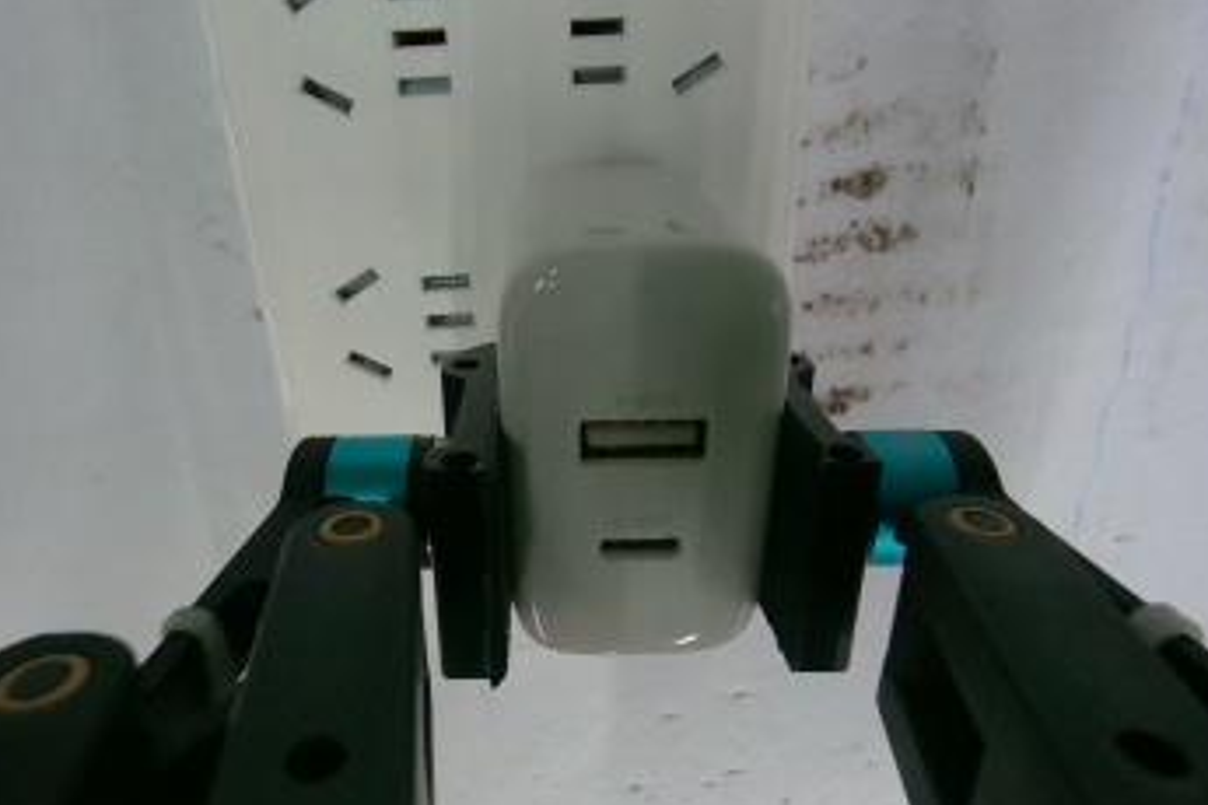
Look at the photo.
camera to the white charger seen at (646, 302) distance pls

8.0 centimeters

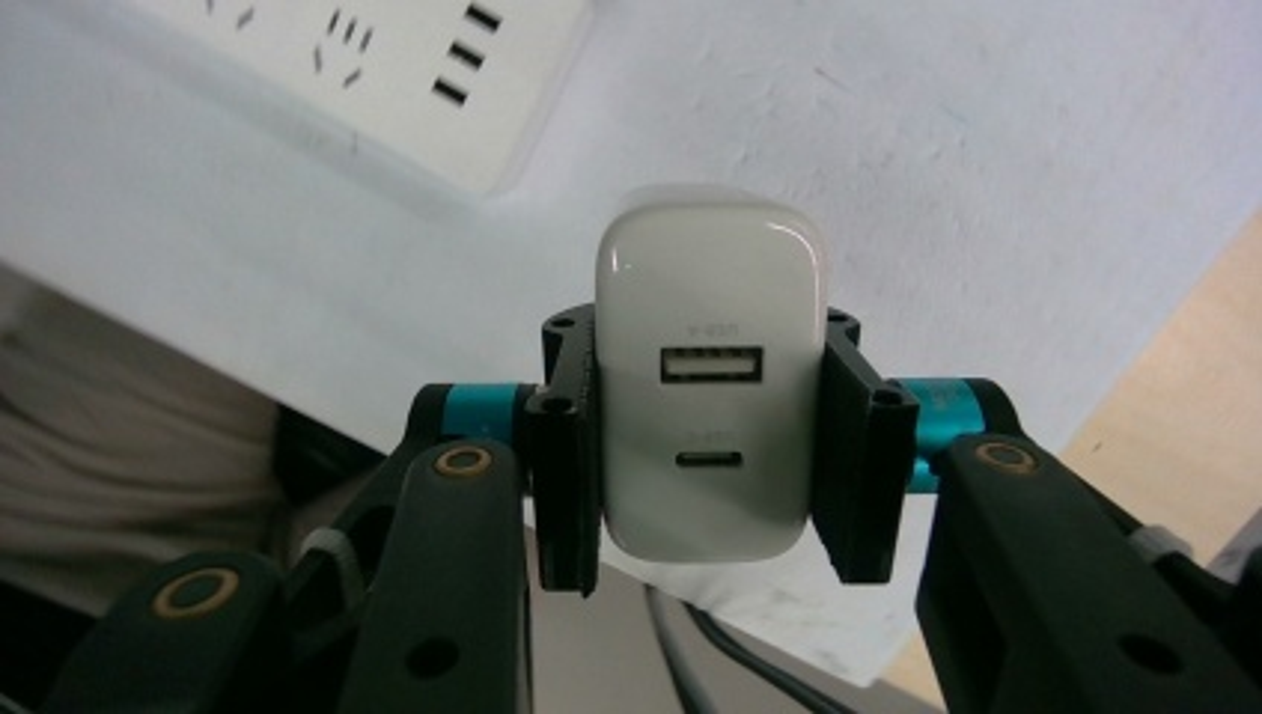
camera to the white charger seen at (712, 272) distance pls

9.1 centimeters

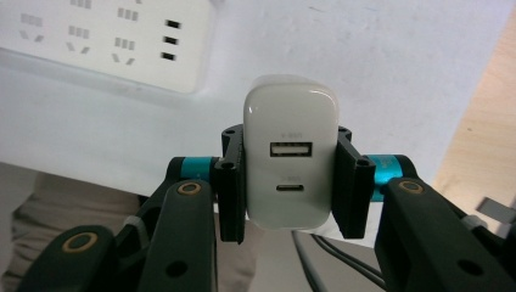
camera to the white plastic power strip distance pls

23.7 centimeters

